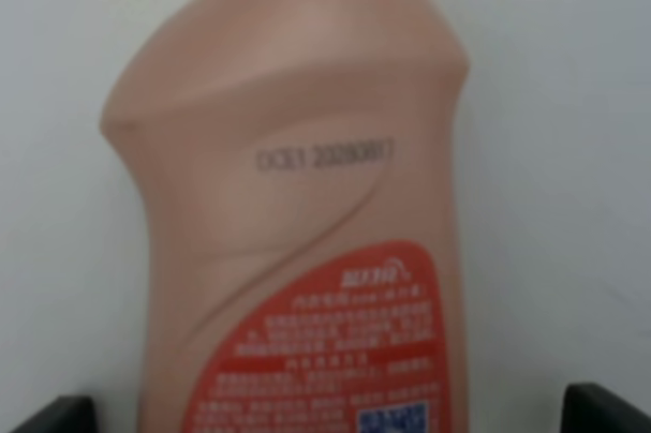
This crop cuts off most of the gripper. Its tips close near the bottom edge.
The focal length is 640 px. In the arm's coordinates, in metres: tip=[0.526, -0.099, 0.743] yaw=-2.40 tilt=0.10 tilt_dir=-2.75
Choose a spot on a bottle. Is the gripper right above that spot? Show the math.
Bottle: at (280, 129)
Going straight down, the gripper lands at: (330, 425)
Gap right in the picture ≈ -0.009 m
Gap up in the picture ≈ 0.057 m
Picture right, in the arm's axes = (cos(yaw), sin(yaw)) = (cos(-2.40), sin(-2.40)) = (-0.737, -0.675)
Picture up, in the arm's axes = (-sin(yaw), cos(yaw)) = (0.675, -0.737)
Move = gap right × picture right + gap up × picture up = -0.009 × (-0.737, -0.675) + 0.057 × (0.675, -0.737) = (0.045, -0.036) m
Goal = tip + move = (0.526, -0.099) + (0.045, -0.036) = (0.571, -0.135) m
Distance to move = √(0.045² + (-0.036)²) = 0.058 m
Lined up (within 0.02 m)? 0.058 ≥ 0.02, so no
